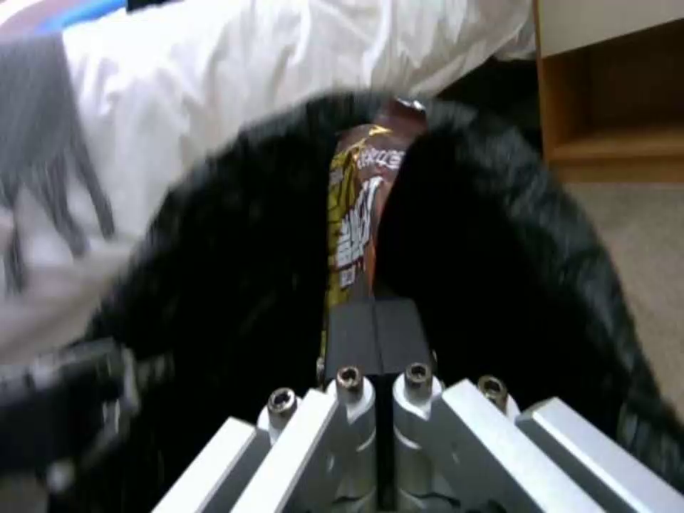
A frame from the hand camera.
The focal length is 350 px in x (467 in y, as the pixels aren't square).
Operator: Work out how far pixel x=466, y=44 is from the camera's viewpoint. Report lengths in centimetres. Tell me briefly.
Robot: 80.0 centimetres.
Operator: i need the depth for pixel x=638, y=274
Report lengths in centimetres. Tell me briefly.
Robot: Depth: 63.3 centimetres.
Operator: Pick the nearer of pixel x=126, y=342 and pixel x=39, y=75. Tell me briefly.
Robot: Pixel x=126, y=342, it seems.
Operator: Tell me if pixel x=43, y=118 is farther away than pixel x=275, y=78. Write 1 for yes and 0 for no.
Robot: 0
